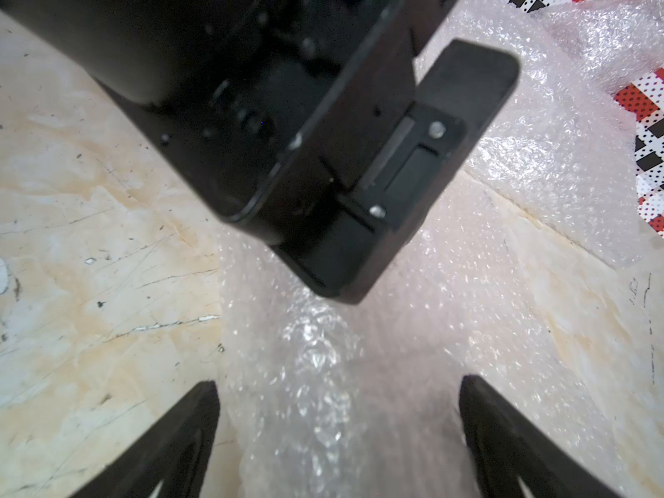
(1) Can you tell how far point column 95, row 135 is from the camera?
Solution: Somewhere near 0.165 m.
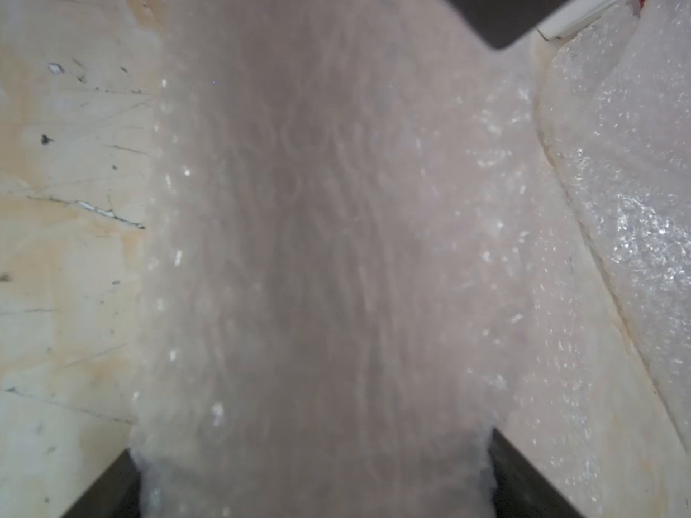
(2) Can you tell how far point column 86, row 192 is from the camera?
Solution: Somewhere near 0.110 m.
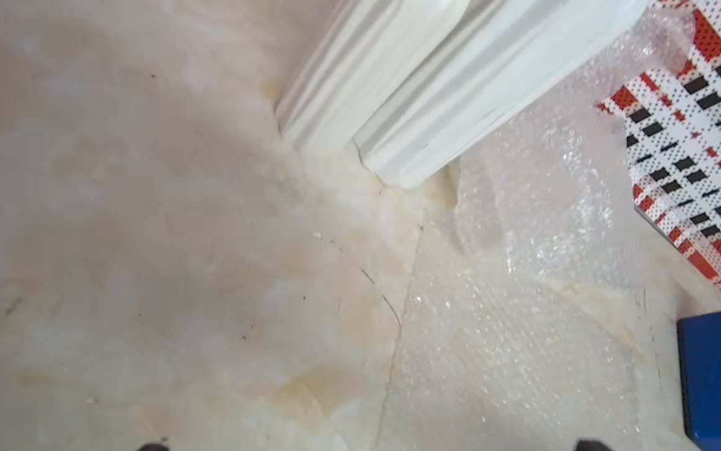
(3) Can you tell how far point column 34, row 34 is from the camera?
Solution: Somewhere near 0.237 m.
